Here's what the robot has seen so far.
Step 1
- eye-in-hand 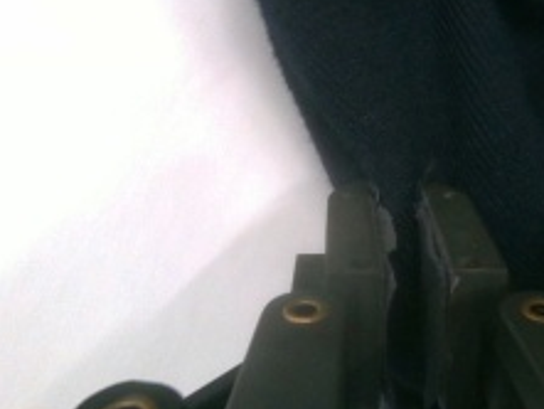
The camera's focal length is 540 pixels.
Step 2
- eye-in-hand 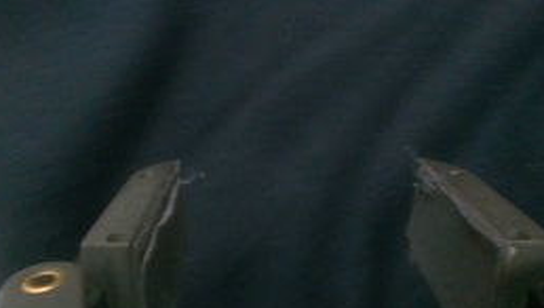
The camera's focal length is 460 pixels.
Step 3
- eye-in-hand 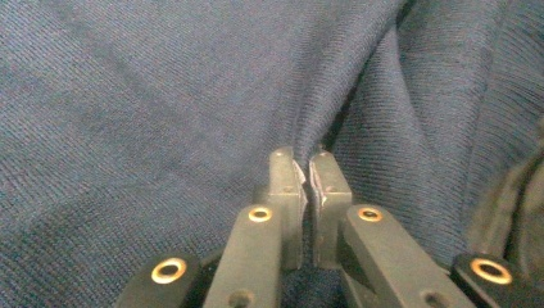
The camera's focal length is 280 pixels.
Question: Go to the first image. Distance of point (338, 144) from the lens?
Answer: 5.0 inches.

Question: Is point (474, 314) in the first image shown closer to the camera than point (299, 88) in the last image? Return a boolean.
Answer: True

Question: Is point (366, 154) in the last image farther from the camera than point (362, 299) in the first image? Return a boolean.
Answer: True

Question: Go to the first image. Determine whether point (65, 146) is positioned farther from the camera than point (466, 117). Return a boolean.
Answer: True

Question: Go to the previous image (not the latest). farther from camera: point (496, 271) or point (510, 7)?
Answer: Point (510, 7).

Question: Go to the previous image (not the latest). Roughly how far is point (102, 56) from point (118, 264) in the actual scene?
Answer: 5.0 inches.

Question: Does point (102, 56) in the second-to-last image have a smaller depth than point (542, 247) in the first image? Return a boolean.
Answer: False

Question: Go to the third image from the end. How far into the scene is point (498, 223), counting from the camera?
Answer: 4.9 inches.

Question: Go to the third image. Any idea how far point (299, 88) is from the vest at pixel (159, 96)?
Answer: 3.0 inches.

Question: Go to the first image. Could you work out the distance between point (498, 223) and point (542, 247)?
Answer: 0.5 inches.

